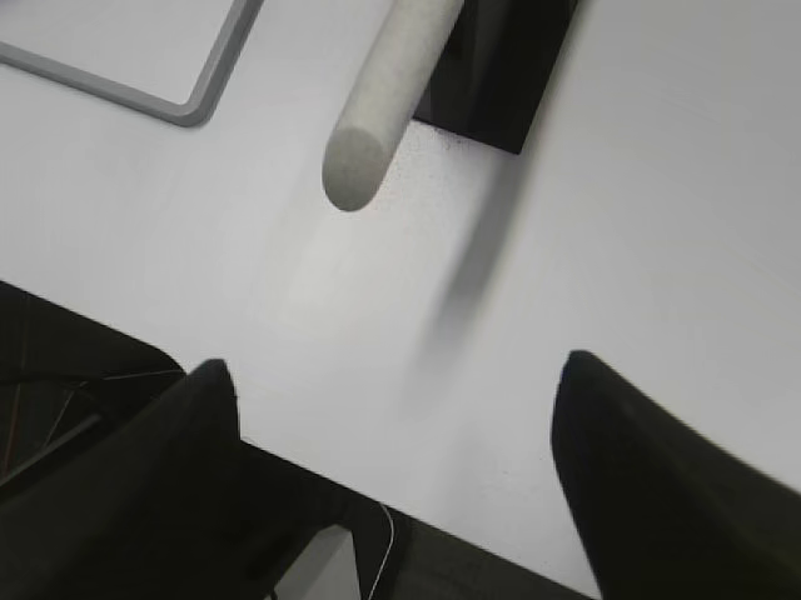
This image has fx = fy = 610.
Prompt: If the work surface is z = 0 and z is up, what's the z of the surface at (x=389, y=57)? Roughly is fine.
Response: 6 inches

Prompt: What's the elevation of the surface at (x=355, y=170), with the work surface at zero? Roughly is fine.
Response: 5 inches

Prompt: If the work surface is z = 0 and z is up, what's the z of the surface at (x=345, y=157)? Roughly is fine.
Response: 5 inches

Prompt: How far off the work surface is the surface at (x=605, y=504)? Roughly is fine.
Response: 8 inches

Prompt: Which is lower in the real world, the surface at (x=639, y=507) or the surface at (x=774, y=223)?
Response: the surface at (x=774, y=223)

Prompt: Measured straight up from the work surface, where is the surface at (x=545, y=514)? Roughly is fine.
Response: 0 inches

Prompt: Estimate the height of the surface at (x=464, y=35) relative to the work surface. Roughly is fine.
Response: 4 inches

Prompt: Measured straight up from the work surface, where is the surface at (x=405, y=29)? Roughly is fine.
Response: 6 inches

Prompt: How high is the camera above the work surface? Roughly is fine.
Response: 12 inches

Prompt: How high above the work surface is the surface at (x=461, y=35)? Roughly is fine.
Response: 4 inches

